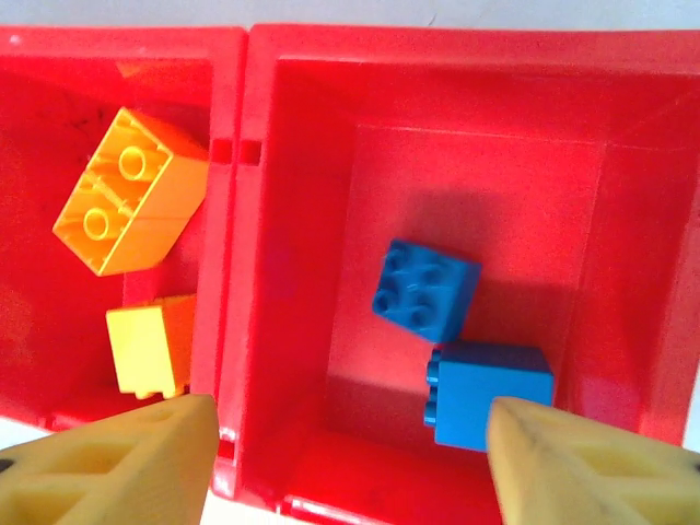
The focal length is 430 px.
Operator: If the arm is centered on the blue brick at pixel (427, 290) and needs to be centered on the yellow brick at pixel (149, 334), does it move left or right in the camera view?
A) right
B) left
Robot: B)
Operator: After turning the image a quarter turn clockwise, would the blue brick at pixel (427, 290) sit above or below the yellow brick at pixel (149, 334)?
A) above
B) below
Robot: B)
Operator: Pushed sideways the short way to the frame's border, which border does the red tray at pixel (528, 153) hit, left or right?
A) right
B) left
Robot: A)
Operator: After exchanging the two side halves of this picture, would the left half contain the part of the red tray at pixel (528, 153)?
A) no
B) yes
Robot: B)
